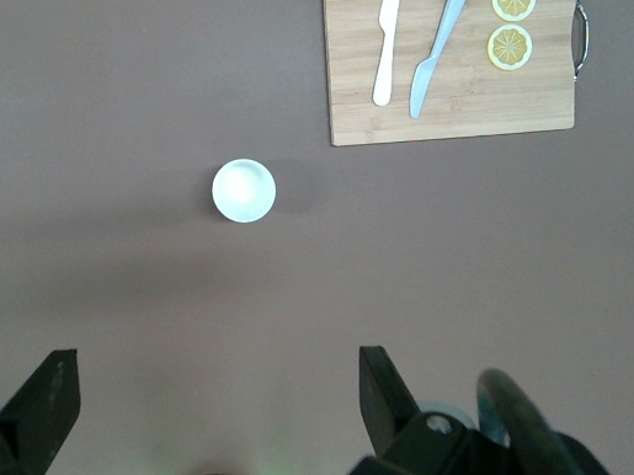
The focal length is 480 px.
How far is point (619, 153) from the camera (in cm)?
66.0
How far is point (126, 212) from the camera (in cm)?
65.7
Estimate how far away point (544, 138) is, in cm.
65.5
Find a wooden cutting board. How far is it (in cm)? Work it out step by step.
Position in the image: (475, 99)
Edges: (328, 53), (570, 37)
Span in the image = sqrt((570 - 328)^2 + (53 - 37)^2) = 243 px
Physical span: about 32.6 cm
Distance = focal length * physical span / span in the image = 480 * 32.6 / 243 = 64.4 cm
